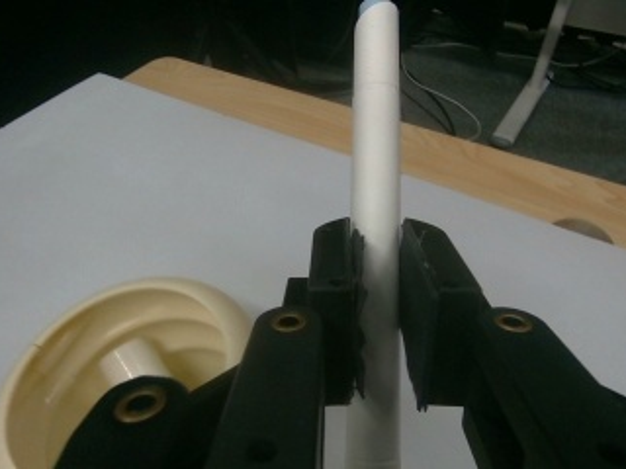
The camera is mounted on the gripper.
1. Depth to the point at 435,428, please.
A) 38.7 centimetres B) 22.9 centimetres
B
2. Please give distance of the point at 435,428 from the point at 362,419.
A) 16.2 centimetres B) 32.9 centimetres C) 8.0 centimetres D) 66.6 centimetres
A
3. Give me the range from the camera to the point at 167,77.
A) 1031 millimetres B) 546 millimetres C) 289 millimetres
B
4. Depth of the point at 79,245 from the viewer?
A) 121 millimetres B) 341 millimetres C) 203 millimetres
B
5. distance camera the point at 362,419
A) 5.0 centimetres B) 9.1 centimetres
B
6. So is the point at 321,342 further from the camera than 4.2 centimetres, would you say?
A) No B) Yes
B
